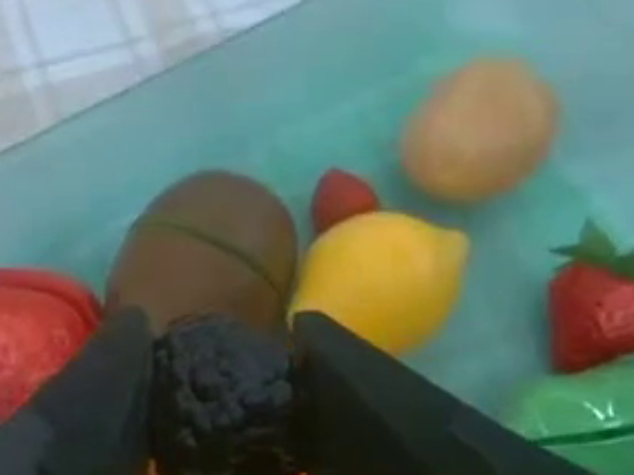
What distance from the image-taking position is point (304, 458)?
9.6cm

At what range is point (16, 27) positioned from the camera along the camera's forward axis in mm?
277

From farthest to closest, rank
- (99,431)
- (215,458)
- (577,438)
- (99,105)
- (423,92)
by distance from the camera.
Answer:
(423,92) → (577,438) → (99,105) → (215,458) → (99,431)

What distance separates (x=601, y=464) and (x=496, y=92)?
0.11 meters

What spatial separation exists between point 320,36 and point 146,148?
6.6 centimetres

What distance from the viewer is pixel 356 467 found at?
84 mm

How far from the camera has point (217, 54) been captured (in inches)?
8.22

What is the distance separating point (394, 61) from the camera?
26.7 cm

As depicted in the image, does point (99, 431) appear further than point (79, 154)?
No

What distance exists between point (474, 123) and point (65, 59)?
156 mm

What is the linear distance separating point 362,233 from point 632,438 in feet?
0.29

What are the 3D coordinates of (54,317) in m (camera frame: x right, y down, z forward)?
(-0.073, 0.022, 0.191)

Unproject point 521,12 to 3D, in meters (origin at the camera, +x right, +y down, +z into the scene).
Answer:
(0.067, -0.077, 0.264)

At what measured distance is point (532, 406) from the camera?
0.22 metres

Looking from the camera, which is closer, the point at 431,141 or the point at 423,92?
the point at 431,141

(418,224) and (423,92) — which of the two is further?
(423,92)

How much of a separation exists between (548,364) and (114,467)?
0.21 m

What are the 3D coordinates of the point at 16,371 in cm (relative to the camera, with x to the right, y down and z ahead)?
(-8.4, 3.8, 19.0)

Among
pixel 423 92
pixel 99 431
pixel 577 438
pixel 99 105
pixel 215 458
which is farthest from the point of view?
pixel 423 92

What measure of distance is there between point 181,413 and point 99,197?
139 millimetres

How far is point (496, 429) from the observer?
75mm

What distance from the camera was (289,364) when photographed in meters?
0.10

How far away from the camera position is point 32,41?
276mm
